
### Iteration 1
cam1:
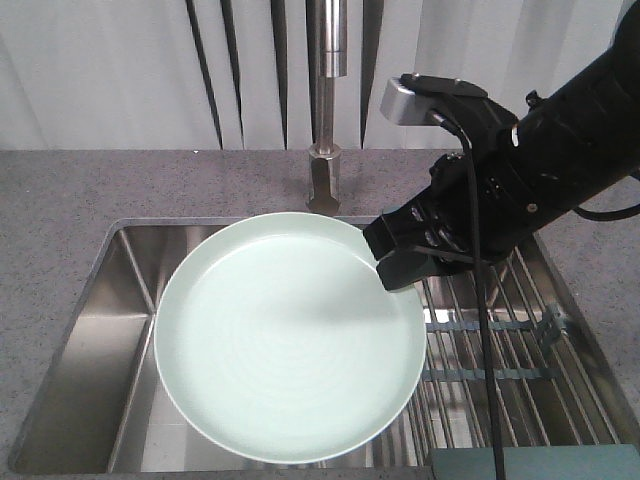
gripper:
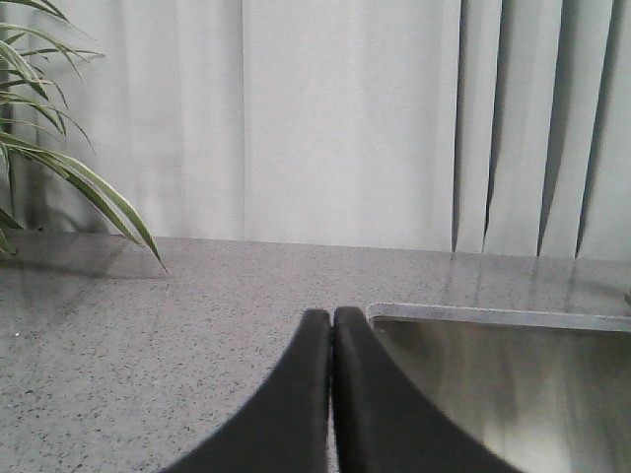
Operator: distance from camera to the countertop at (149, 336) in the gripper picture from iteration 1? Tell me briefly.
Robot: Its depth is about 39.7 cm.

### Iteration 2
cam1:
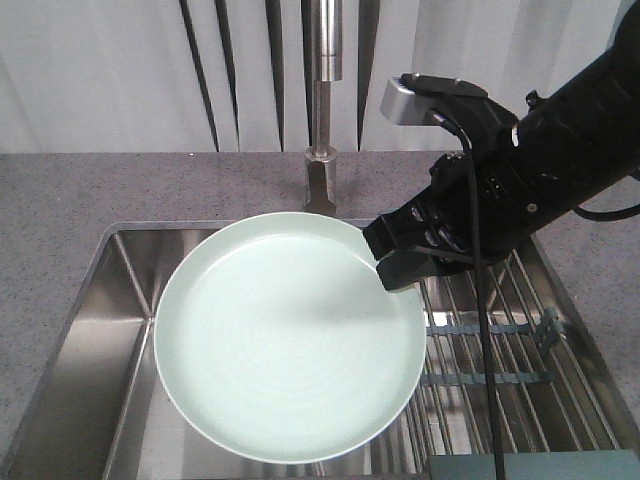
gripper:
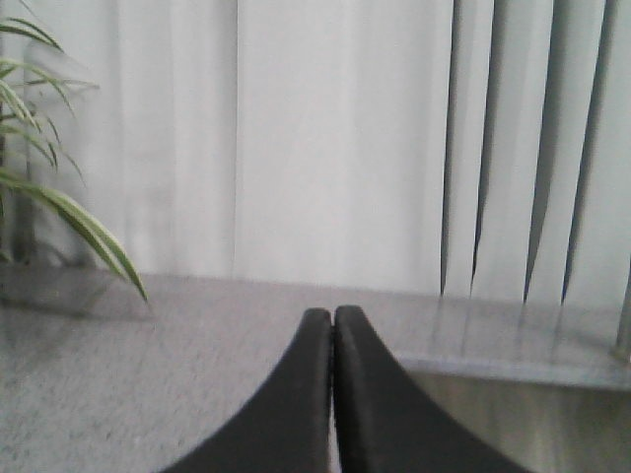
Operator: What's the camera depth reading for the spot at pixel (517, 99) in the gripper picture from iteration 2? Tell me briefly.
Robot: It's roughly 55.4 cm from the lens.
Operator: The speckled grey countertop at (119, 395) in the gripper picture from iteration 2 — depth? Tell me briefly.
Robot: About 37.2 cm.
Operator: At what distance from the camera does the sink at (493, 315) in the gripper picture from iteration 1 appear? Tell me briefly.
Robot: I'd estimate 46.9 cm.
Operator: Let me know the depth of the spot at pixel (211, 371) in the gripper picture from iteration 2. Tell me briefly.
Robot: About 41.4 cm.
